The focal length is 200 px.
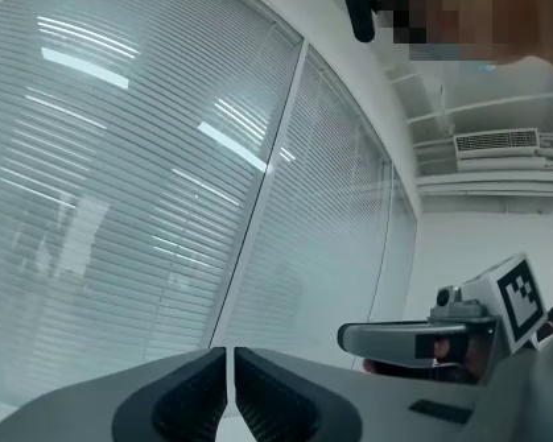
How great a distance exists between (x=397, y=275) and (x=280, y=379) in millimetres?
1869

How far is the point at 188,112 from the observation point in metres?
0.463

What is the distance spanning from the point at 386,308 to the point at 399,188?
3.172ft

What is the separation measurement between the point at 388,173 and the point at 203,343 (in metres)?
1.621

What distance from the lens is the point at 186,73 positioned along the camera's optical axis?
46.2 cm

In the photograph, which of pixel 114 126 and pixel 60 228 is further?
pixel 114 126

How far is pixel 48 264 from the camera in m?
0.223

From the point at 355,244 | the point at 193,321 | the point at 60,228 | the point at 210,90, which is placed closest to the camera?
the point at 60,228

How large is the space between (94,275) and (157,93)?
46.4cm

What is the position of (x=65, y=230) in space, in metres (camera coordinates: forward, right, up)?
(0.257, -0.410, -0.001)

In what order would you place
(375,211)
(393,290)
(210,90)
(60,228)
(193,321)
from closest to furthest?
(60,228), (193,321), (210,90), (375,211), (393,290)

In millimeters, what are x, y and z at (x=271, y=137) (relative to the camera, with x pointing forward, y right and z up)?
(655, -10, 275)

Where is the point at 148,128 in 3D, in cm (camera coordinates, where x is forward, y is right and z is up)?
(39.1, -28.4, 23.0)

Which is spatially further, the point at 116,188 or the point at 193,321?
the point at 193,321

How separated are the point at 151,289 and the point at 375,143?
153.4 centimetres

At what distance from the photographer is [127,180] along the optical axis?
355 millimetres

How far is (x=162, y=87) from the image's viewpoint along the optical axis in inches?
16.39

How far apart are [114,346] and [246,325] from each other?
375mm

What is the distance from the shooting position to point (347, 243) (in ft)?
3.165

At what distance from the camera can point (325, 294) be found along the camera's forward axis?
0.827m

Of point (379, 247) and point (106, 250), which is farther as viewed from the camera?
point (379, 247)

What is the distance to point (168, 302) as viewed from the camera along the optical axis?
1.319 feet

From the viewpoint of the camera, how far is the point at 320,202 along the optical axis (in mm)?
822
